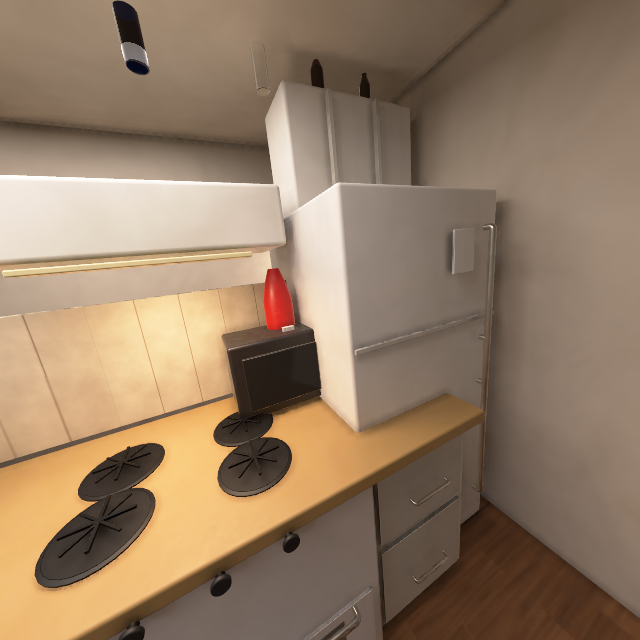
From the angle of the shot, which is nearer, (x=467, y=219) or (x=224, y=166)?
(x=467, y=219)

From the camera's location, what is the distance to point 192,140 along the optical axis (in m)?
1.85

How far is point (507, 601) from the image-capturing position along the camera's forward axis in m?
1.14

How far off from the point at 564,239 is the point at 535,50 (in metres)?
0.77

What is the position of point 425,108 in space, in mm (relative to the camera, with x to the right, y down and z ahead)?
(626, -1256, 1460)

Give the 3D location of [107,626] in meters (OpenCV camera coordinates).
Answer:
(-0.446, 0.644, 0.517)

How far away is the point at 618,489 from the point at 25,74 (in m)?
3.21

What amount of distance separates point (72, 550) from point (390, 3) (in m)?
2.15

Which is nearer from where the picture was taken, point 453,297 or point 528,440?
point 453,297

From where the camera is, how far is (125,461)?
915 millimetres

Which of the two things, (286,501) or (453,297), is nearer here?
(286,501)

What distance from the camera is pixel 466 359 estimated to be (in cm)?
122.3

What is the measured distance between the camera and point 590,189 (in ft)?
3.07

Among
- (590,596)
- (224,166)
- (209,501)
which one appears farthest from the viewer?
(224,166)

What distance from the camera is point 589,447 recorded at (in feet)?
3.56

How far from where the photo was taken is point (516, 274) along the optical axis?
1207 mm

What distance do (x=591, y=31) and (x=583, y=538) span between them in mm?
2096

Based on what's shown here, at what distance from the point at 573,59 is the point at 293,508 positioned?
1.83m

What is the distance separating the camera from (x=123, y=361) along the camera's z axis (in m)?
1.13

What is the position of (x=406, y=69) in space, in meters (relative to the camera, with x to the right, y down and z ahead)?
(0.483, -1.399, 1.374)

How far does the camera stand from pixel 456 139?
52.64 inches

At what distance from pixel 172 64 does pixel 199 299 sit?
1129mm

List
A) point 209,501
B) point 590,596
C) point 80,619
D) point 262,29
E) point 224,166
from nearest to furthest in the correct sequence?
point 80,619, point 209,501, point 262,29, point 590,596, point 224,166
